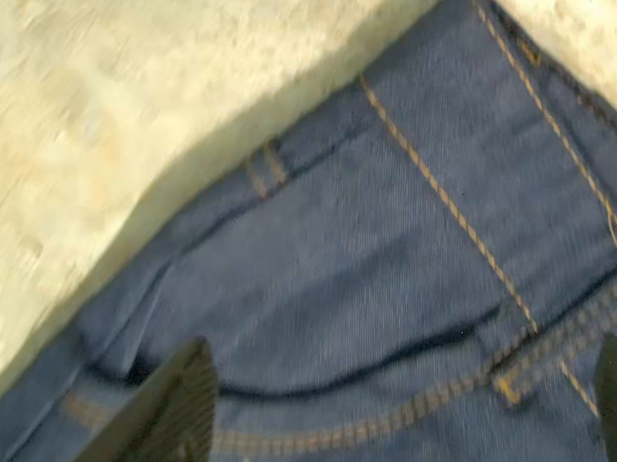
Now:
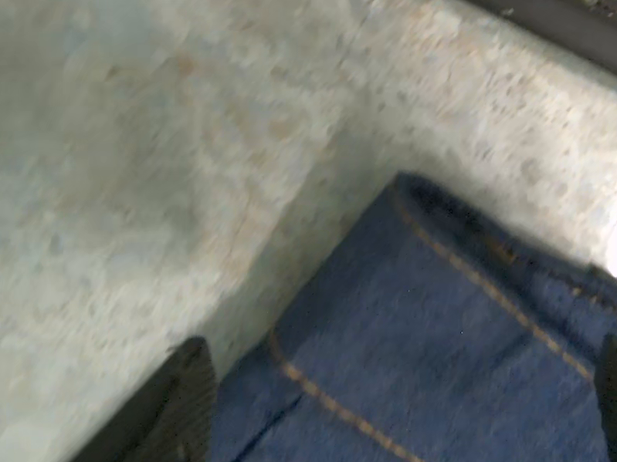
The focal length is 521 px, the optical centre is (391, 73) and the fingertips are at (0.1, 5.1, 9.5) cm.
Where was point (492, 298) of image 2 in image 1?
[520, 79]
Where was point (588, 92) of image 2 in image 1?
out of view
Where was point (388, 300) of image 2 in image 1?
[447, 59]
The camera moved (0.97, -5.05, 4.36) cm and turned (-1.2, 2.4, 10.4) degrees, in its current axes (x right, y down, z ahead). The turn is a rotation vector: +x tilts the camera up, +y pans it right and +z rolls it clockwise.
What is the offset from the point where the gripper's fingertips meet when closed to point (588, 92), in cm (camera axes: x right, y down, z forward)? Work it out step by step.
Match in image 1: out of view, so can't triangulate
Depth by eye ≈ 11.6 cm
Right of the camera = (x - centre x) * depth / focal length = (588 - 391) * 11.6 / 521 = 4.4 cm
Down from the camera = (y - centre y) * depth / focal length = (92 - 73) * 11.6 / 521 = 0.4 cm
Offset = (right, down, depth) - fingertips = (4.4, 0.4, 11.6) - (0.1, 5.1, 9.5) = (4.3, -4.7, 2.1) cm
Would the fingertips close on that exact spot? no
